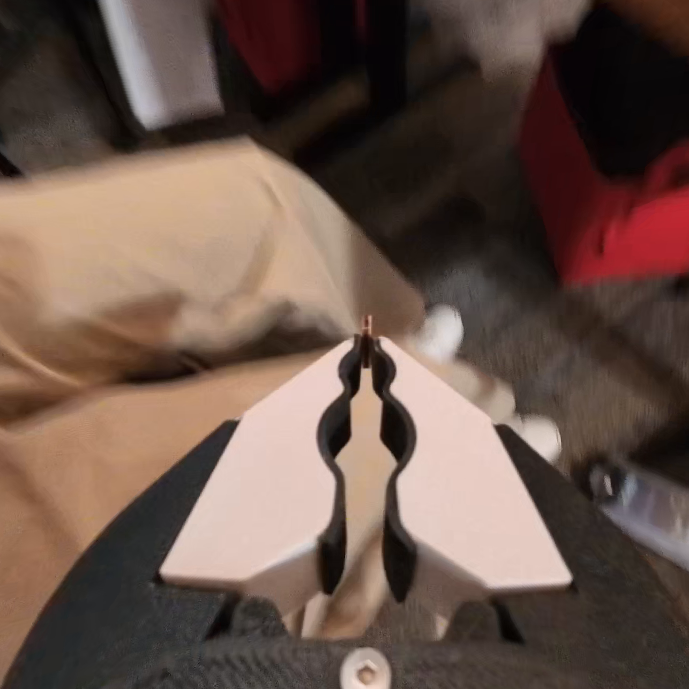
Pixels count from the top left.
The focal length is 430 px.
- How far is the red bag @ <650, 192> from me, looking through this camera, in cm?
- 70.0 cm
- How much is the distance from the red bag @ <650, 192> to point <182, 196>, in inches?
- 28.5 in
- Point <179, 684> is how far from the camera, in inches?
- 1.9 in
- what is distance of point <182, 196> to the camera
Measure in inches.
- 15.2 in
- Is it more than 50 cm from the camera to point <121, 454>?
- no
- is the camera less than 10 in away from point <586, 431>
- no
